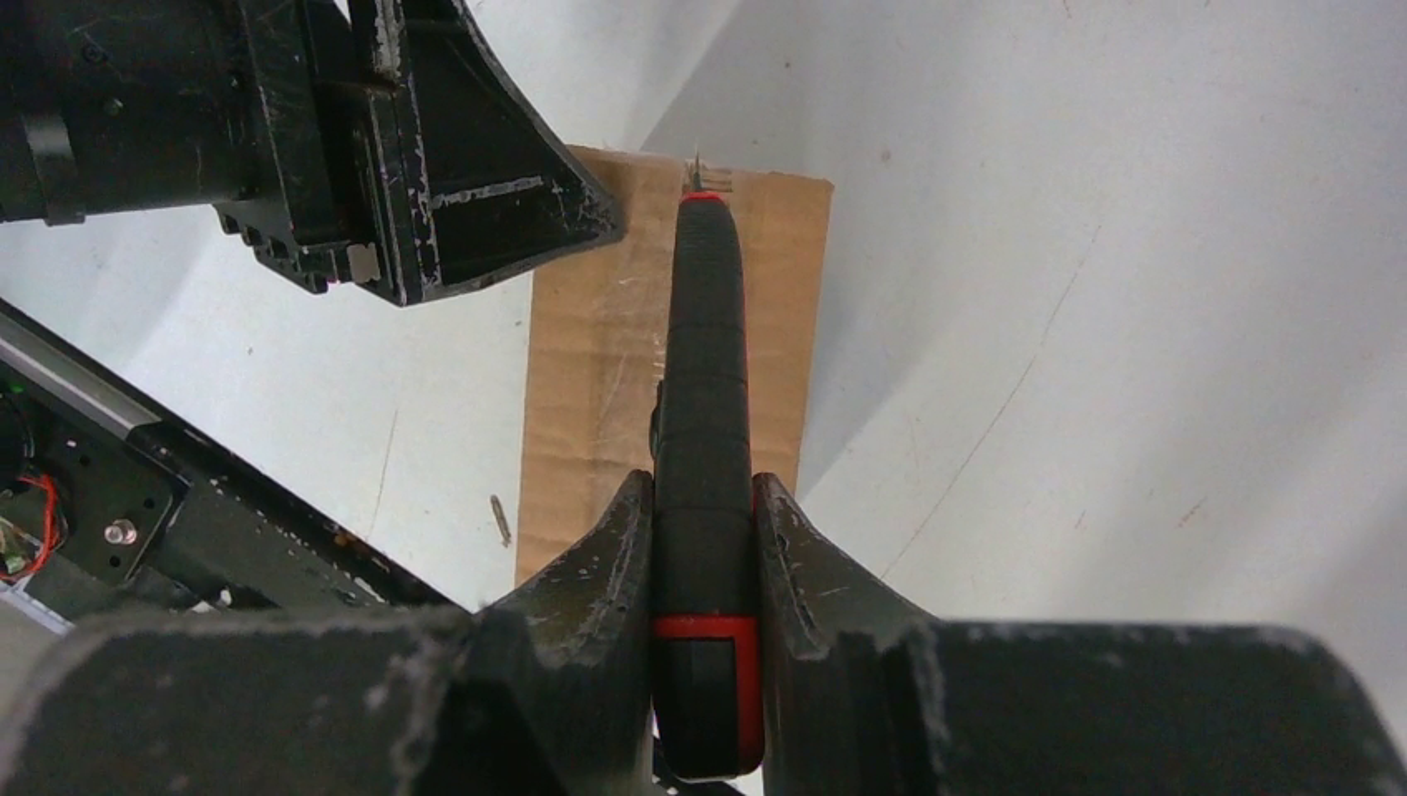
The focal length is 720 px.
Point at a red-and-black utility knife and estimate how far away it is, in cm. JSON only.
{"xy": [705, 664], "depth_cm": 10.7}
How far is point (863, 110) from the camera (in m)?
0.34
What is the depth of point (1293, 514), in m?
0.36
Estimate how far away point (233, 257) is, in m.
0.37
